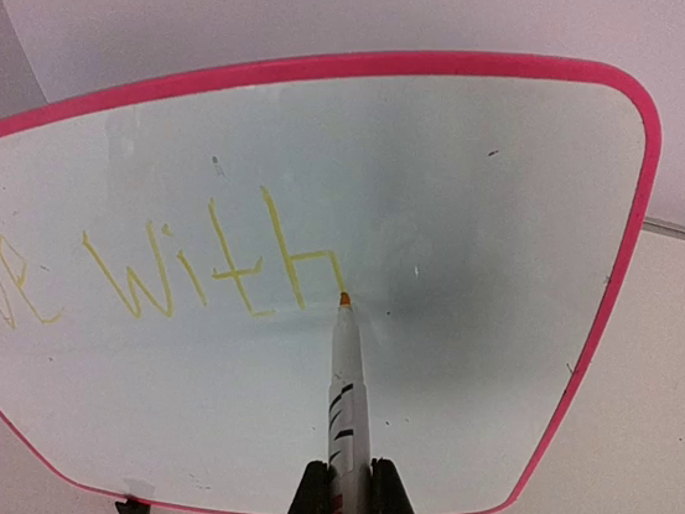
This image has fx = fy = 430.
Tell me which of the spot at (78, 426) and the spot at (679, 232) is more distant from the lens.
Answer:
spot at (679, 232)
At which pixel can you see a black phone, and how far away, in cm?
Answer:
Not in view
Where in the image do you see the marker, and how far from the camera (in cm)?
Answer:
(346, 410), 10.1 cm
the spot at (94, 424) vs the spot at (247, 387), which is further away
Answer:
spot at (94, 424)
